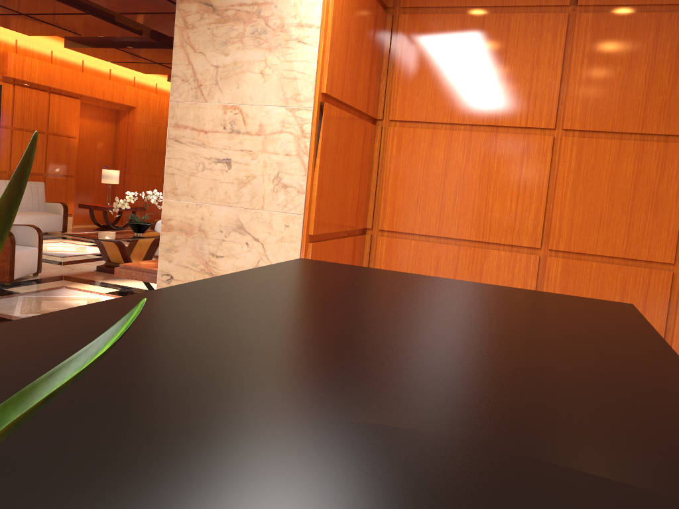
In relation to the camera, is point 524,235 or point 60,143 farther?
point 60,143

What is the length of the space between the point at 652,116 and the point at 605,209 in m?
0.64

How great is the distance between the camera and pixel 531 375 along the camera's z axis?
0.80 m

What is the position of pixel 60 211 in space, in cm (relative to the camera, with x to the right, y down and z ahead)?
(-518, -36, 1091)

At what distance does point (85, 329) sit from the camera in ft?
2.71

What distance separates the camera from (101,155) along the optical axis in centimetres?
1328

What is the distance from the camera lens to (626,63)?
3734 mm

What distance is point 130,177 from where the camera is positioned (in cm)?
1355

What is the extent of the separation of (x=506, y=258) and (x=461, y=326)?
310cm

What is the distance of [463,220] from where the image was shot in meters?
4.11

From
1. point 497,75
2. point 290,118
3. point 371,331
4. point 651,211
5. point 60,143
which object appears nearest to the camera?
point 371,331

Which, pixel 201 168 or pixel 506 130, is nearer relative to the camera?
pixel 201 168

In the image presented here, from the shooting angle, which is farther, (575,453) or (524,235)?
(524,235)

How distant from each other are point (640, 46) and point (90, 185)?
11.9 metres

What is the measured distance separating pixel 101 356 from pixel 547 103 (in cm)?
404

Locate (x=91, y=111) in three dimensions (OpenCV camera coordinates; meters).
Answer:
(-5.42, -2.61, 12.82)

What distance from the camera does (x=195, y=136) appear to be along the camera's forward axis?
3507 millimetres

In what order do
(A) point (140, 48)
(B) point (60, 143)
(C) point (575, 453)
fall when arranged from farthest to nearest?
(B) point (60, 143) → (A) point (140, 48) → (C) point (575, 453)

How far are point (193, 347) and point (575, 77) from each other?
3696 mm

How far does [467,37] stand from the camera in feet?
13.3

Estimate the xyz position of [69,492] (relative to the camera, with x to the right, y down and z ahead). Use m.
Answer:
(-0.19, 0.19, 0.42)

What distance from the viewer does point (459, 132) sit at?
13.4ft

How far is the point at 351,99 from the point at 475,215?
1.20 meters
